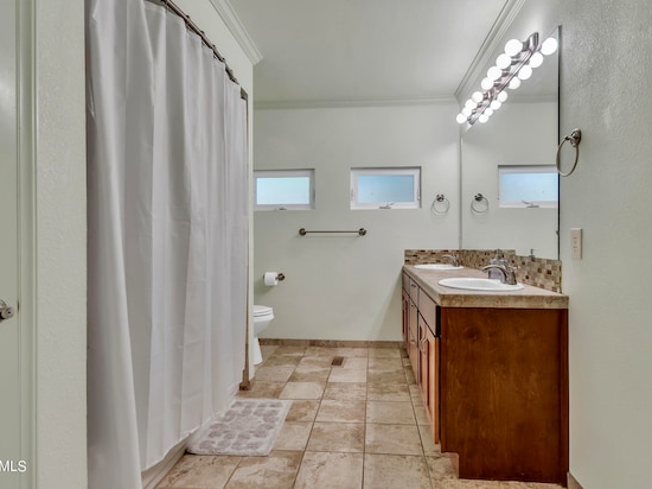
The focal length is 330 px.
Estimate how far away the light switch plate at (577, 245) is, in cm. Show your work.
Endpoints: (576, 228), (576, 259)
Real size: about 12.5 cm
Apparent size = 259 - 228 = 31 px
Distance from the camera = focal length * real size / apparent size = 330 * 12.5 / 31 = 133.1 cm
